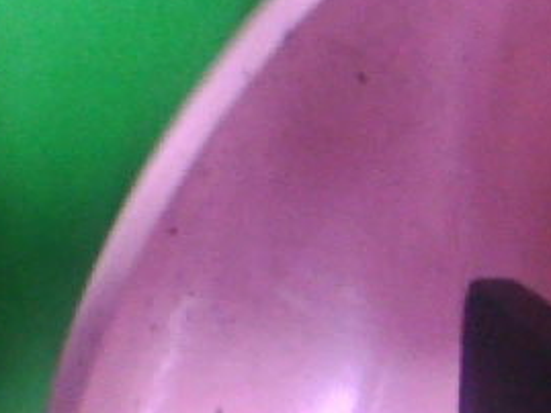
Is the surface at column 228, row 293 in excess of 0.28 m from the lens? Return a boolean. false
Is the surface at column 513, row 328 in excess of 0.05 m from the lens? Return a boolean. true
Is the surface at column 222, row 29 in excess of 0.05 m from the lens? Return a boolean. true
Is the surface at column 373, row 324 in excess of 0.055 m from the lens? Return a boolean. true
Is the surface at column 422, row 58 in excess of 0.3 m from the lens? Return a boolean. false
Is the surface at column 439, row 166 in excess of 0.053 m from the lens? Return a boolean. true
